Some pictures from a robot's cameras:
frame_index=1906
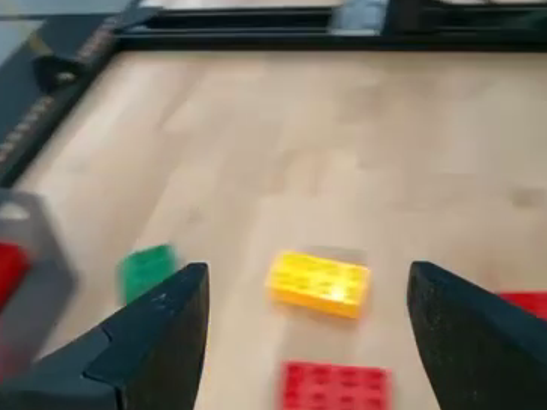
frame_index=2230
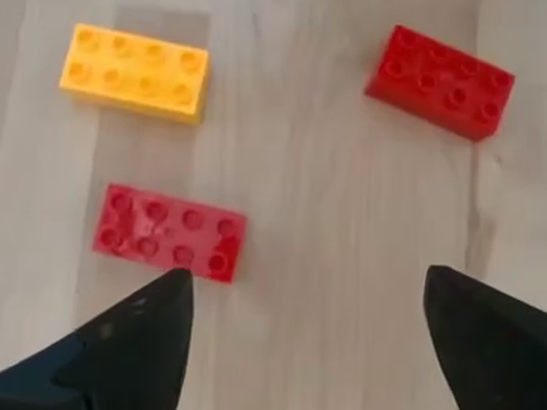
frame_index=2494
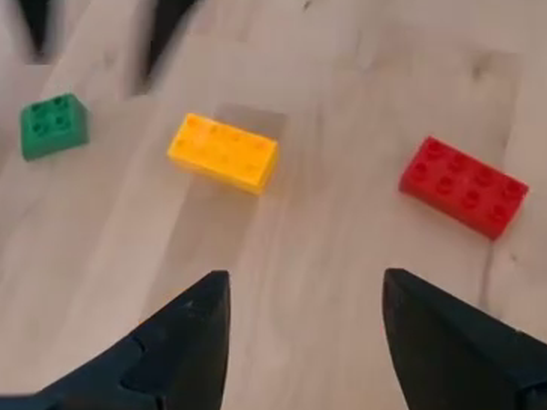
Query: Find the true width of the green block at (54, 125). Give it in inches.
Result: 1.8 in
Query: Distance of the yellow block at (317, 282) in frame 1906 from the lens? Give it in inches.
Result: 13.3 in
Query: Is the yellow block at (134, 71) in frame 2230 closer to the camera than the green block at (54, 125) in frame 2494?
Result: yes
